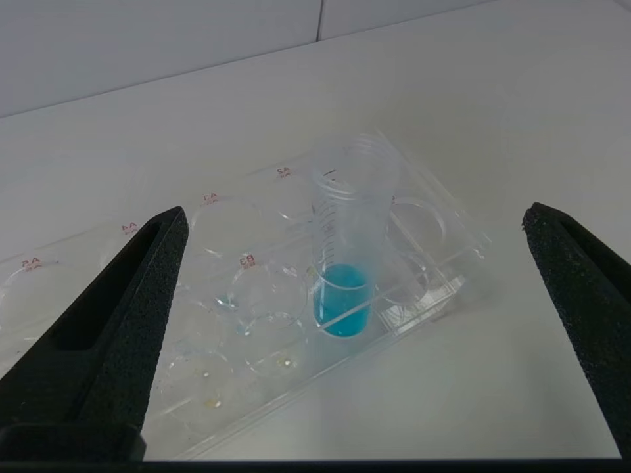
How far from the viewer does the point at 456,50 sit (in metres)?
0.42

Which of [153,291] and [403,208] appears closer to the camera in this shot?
[153,291]

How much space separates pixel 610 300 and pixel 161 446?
0.645 feet

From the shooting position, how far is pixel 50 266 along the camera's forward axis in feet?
0.80

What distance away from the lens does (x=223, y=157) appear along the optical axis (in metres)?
0.30

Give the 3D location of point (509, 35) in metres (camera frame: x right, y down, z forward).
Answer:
(0.209, -0.216, 0.447)

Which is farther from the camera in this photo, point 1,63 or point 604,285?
point 1,63

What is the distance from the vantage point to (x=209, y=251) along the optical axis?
10.24 inches

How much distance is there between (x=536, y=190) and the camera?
0.33m

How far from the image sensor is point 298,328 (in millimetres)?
240

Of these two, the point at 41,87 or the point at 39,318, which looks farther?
the point at 41,87

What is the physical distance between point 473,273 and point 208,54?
0.26 meters

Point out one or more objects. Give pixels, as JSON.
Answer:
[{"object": "clear rack", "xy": [433, 275]}]

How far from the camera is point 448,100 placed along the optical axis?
1.219 feet

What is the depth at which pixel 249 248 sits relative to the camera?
26.5 cm

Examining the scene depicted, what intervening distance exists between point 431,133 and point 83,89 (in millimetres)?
267

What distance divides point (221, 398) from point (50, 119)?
9.09 inches

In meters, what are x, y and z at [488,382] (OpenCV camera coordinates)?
(0.099, 0.083, 0.240)
